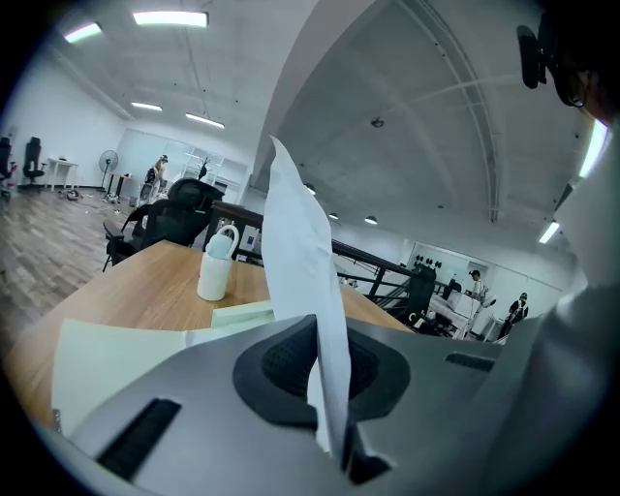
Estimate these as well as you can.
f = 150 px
The range from the camera to the spot at pixel (x=238, y=277) is 21.8 inches.
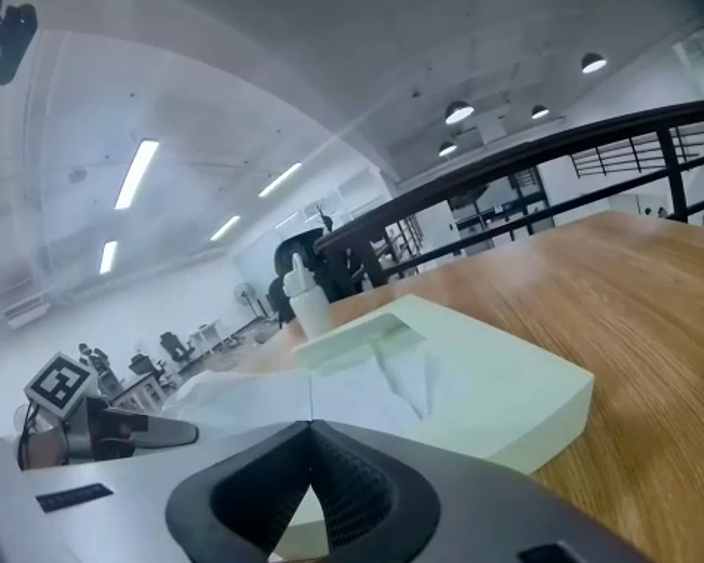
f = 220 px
The range from the camera to the folder seen at (x=485, y=381) is 5.6 inches.
